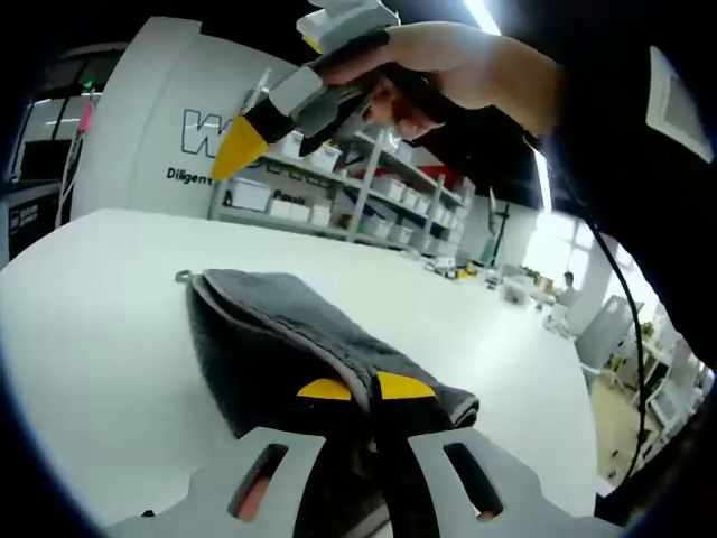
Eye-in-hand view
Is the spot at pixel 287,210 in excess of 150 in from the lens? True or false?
False

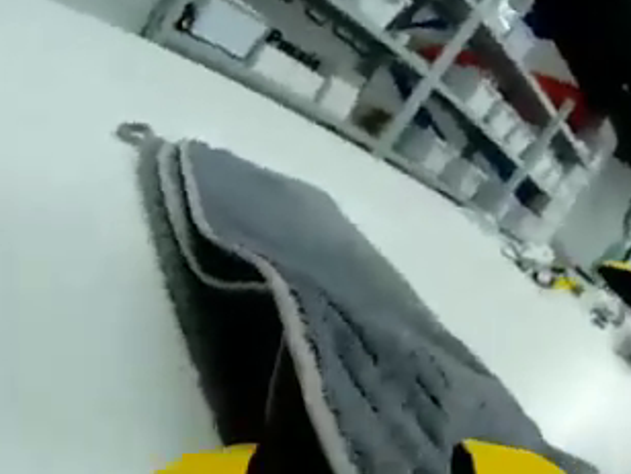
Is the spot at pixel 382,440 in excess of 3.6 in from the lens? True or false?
True

